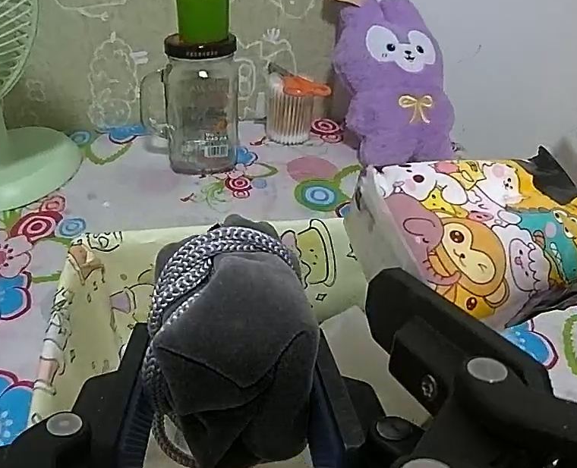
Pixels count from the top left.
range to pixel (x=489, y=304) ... 10.0 cm
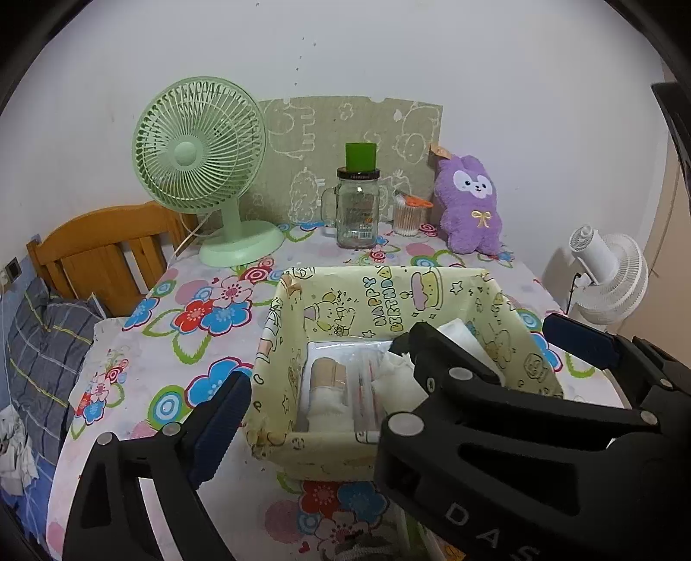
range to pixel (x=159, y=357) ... 26.4 cm
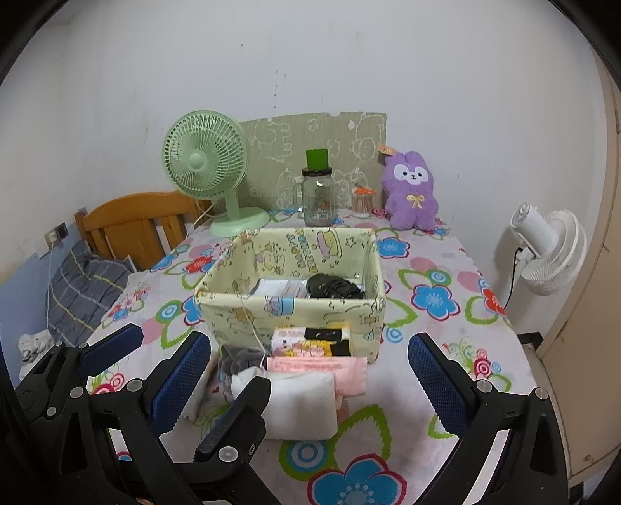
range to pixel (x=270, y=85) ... 51.9 cm
